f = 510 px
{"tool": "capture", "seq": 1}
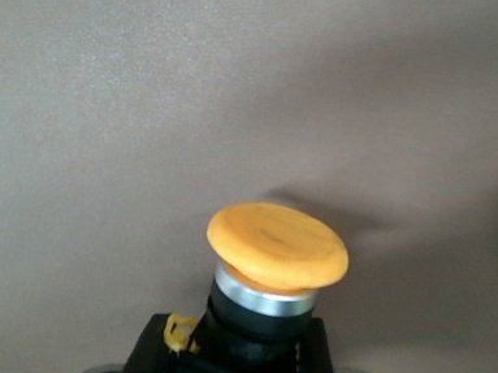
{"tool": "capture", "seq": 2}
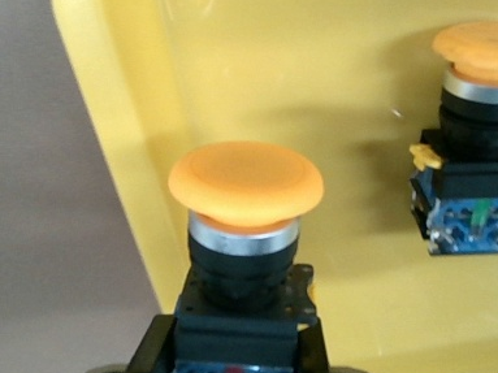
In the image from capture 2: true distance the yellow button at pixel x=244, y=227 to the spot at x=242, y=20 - 8 cm
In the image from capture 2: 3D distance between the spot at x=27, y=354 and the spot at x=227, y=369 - 15 cm
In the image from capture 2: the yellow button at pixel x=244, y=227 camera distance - 13 cm
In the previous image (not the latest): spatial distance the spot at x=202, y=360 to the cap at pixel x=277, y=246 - 4 cm
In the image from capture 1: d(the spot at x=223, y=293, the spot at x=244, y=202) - 4 cm
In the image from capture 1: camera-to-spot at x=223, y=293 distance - 14 cm
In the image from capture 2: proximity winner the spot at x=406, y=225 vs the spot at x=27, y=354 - The spot at x=406, y=225
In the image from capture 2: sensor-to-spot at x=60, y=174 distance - 20 cm
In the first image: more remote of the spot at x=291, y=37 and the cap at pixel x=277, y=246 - The spot at x=291, y=37
